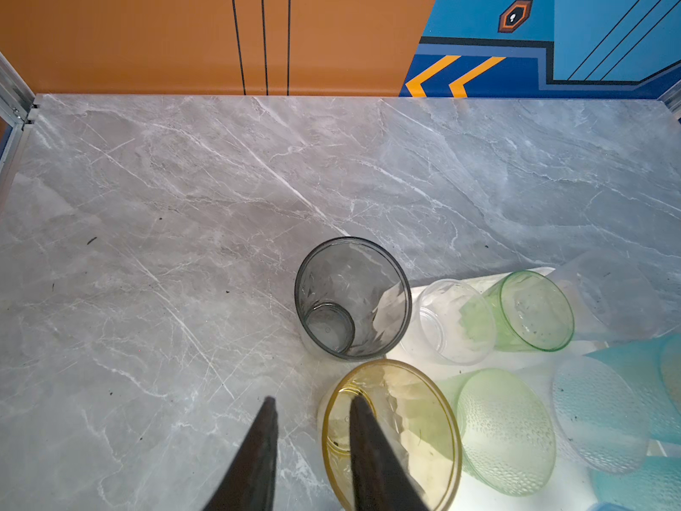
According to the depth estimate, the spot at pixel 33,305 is 27.9 centimeters from the camera.
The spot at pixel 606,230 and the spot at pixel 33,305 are 75.0 centimeters apart.
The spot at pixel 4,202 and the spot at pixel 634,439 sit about 66.5 centimeters from each other.
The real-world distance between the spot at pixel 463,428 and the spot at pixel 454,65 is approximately 51.7 centimeters.
